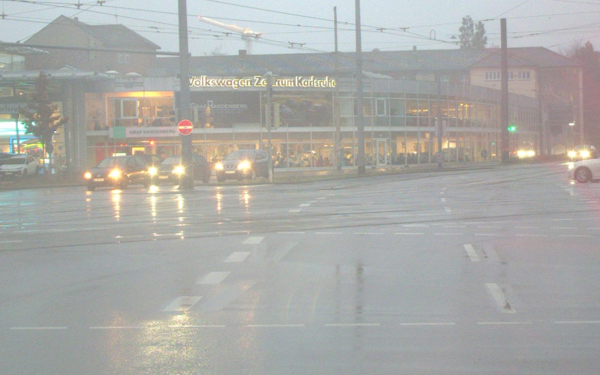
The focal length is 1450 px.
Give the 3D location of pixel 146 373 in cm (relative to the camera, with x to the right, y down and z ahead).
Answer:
(-108, 131, 1030)

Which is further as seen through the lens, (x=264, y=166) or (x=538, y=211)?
(x=264, y=166)

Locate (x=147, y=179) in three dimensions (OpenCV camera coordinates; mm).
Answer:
(-5996, -306, 57131)

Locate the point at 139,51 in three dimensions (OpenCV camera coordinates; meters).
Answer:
(-6.30, -5.29, 56.92)

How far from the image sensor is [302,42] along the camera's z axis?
188ft

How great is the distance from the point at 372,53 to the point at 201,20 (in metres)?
22.9

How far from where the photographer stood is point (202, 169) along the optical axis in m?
57.3

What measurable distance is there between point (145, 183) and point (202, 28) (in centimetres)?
648

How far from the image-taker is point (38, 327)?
1298cm

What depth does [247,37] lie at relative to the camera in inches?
2249

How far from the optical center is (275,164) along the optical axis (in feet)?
188

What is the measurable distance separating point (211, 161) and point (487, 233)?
108 feet

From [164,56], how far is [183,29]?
4.30 ft

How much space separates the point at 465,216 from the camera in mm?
29922

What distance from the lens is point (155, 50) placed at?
188 feet

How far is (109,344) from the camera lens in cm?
1178

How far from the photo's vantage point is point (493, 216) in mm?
29758

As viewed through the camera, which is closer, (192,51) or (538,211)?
(538,211)

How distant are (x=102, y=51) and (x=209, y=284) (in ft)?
34.0

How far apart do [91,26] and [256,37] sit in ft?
21.1
